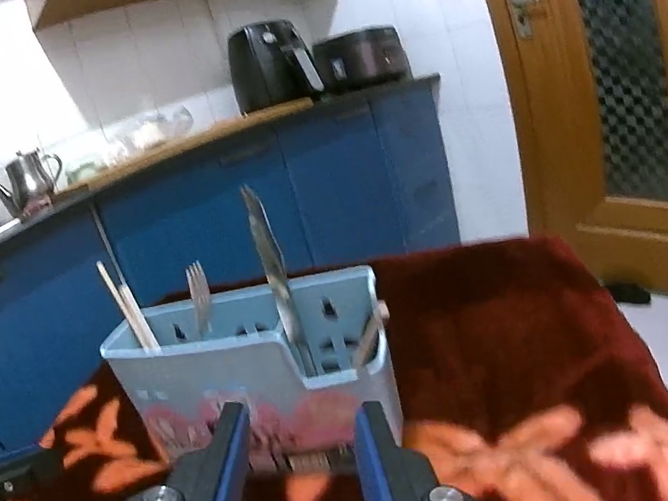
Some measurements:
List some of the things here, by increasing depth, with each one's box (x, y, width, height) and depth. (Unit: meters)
1. light blue utensil holder: [100, 266, 302, 208]; 0.271 m
2. metal knife: [240, 186, 77, 190]; 0.288 m
3. metal fork: [186, 261, 26, 78]; 0.296 m
4. blue wall cabinet: [97, 134, 215, 171]; 0.858 m
5. black air fryer: [228, 20, 96, 94]; 1.168 m
6. blue wall cabinet: [276, 102, 129, 163]; 1.179 m
7. blue wall cabinet: [371, 85, 89, 166]; 1.345 m

